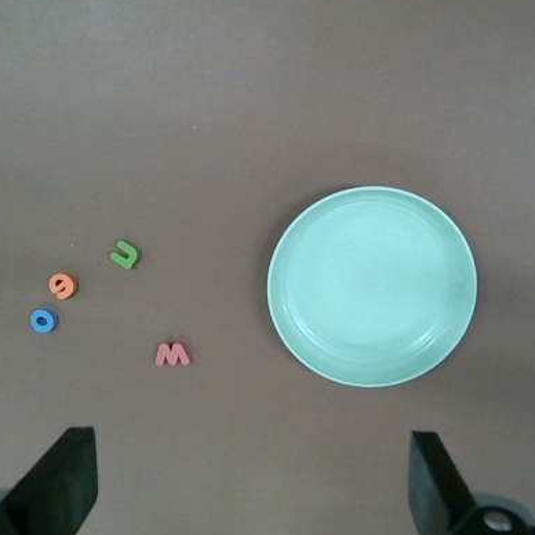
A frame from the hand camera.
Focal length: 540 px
### How far does the hand have to reach forward to get level with the blue plate at (374, 270)?
0.360 metres.

### State the lateral offset of the blue plate at (374, 270) with respect to the gripper tips.
Right by 0.094 metres.

